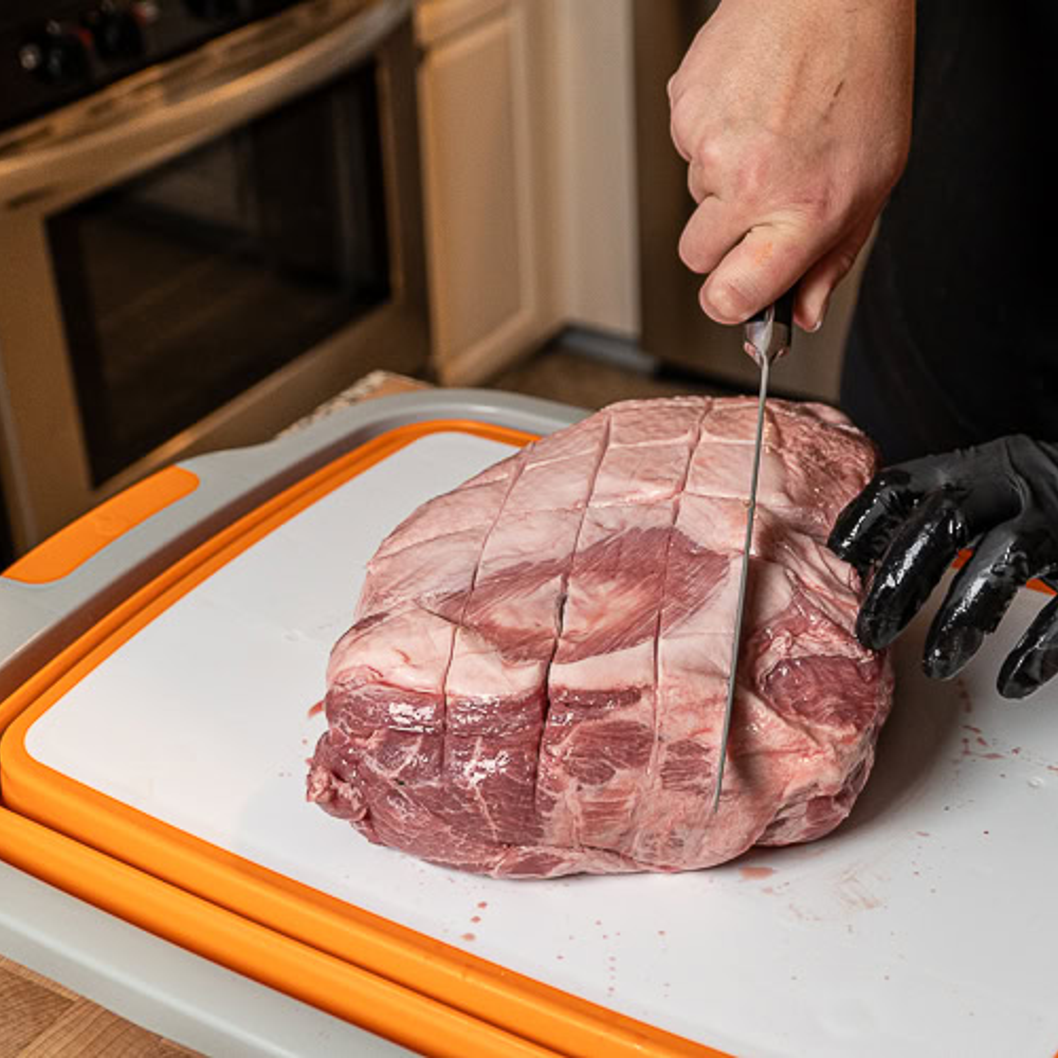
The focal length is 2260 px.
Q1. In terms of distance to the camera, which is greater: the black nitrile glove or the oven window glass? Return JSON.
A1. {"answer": "oven window glass"}

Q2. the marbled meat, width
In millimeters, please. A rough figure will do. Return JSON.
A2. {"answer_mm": 183}

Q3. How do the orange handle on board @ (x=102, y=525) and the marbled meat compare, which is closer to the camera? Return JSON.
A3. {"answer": "marbled meat"}

